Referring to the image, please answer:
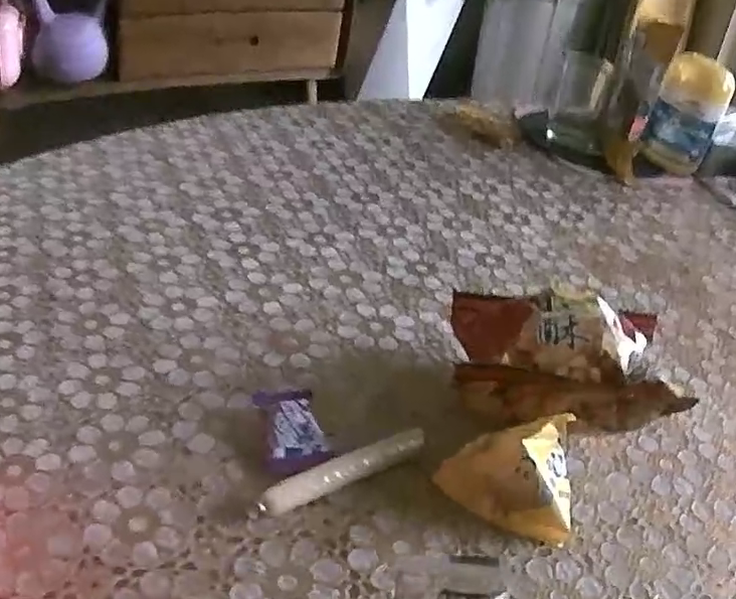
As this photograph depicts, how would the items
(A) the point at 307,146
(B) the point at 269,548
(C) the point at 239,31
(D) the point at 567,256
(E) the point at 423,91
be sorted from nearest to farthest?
1. (B) the point at 269,548
2. (D) the point at 567,256
3. (A) the point at 307,146
4. (C) the point at 239,31
5. (E) the point at 423,91

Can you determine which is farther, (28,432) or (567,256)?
(567,256)

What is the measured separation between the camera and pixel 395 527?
0.972ft

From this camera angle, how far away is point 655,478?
0.335m

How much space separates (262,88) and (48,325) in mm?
1607

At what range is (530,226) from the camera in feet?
1.717

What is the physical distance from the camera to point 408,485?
31.5cm

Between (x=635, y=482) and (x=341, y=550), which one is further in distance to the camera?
(x=635, y=482)

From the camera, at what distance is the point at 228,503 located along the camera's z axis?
11.71 inches

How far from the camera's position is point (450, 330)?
0.410m

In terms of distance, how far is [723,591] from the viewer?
0.283 metres

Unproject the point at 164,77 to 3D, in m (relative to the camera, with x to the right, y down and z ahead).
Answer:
(-0.455, -0.512, 1.600)

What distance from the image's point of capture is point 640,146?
2.132 ft

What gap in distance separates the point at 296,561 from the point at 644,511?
0.524ft

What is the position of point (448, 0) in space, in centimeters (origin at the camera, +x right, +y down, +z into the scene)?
(17.6, -73.5, 172.2)

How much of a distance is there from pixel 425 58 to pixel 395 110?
1.219 metres

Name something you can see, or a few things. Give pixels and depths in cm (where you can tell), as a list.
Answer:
- yellow bag (518, 481): 29.0 cm
- yellow-lidded jar (693, 114): 60.8 cm
- white stick snack (347, 469): 30.6 cm
- purple packet (291, 429): 32.2 cm
- lace-patterned cloth (155, 266)
- wooden sideboard (231, 10): 155.3 cm

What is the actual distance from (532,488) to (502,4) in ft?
5.655
